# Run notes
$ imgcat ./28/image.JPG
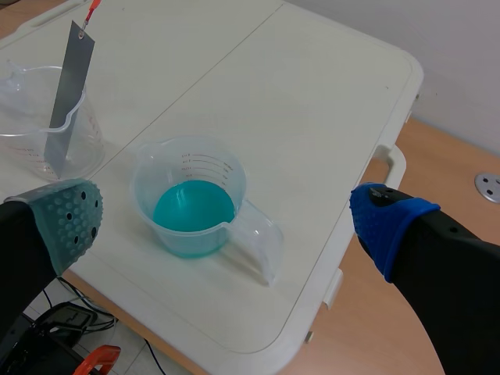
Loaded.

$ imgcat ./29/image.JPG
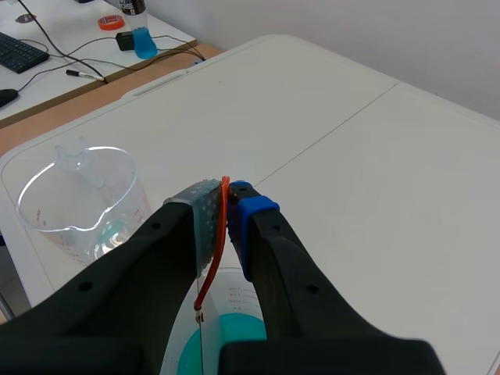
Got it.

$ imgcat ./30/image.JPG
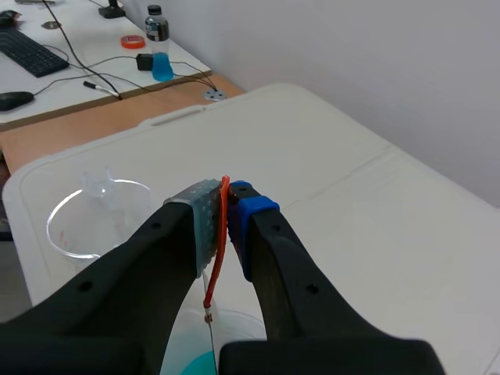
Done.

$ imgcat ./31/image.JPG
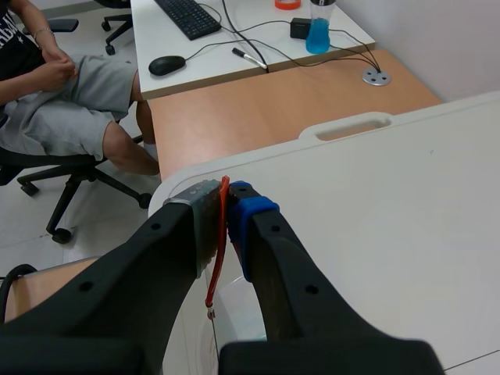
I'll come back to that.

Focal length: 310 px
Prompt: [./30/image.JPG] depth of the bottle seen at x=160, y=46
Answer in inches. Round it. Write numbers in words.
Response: Thirty-eight inches.

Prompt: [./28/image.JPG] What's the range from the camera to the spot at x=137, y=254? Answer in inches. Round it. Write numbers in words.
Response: Twelve inches.

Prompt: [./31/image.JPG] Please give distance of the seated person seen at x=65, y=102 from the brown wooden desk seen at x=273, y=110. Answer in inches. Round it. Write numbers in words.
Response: Twenty-eight inches.

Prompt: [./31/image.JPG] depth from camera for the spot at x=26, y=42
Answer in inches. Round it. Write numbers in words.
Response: Thirty-nine inches.

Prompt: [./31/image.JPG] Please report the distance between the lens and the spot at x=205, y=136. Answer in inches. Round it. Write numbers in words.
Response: Twenty-eight inches.

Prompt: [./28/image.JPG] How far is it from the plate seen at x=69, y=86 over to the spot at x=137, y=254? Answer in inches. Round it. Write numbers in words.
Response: Seven inches.

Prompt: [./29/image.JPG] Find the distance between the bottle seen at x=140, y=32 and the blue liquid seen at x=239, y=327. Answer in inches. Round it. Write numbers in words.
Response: Thirty-eight inches.

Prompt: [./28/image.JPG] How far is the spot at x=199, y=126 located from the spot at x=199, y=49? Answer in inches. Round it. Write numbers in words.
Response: Six inches.

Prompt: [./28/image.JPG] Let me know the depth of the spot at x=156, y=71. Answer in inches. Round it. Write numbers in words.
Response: Seventeen inches.

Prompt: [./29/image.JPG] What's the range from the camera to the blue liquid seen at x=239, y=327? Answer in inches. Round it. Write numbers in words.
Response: Nine inches.

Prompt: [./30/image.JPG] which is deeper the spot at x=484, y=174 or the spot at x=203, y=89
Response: The spot at x=203, y=89.

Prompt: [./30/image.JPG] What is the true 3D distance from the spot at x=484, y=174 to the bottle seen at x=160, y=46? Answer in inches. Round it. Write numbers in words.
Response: Thirty-six inches.

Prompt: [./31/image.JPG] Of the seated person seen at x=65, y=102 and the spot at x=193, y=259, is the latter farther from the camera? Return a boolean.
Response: False

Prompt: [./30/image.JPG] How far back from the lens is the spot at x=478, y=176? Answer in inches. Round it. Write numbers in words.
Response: Twenty-two inches.

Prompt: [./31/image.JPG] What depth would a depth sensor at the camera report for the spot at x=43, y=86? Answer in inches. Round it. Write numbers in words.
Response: Thirty-six inches.

